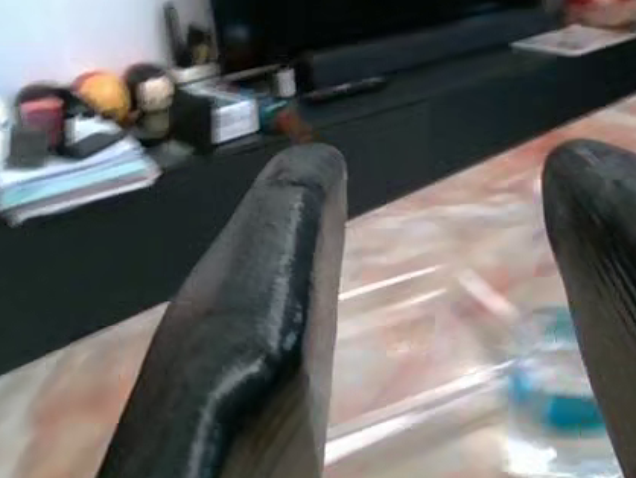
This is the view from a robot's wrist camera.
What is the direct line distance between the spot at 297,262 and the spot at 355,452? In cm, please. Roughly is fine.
26 centimeters
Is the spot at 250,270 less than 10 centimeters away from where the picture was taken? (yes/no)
yes
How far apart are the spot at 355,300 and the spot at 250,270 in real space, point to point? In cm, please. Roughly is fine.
35 centimeters
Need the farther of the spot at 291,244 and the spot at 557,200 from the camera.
the spot at 557,200
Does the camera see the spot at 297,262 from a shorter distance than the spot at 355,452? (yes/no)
yes
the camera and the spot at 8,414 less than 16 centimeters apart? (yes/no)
no
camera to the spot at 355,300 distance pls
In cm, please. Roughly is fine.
41 centimeters
